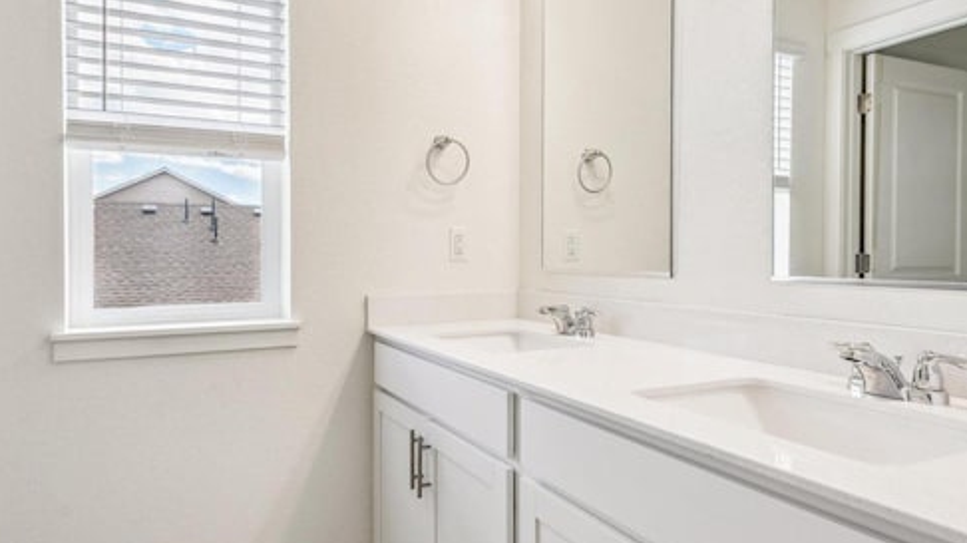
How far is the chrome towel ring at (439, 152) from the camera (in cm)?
215.4
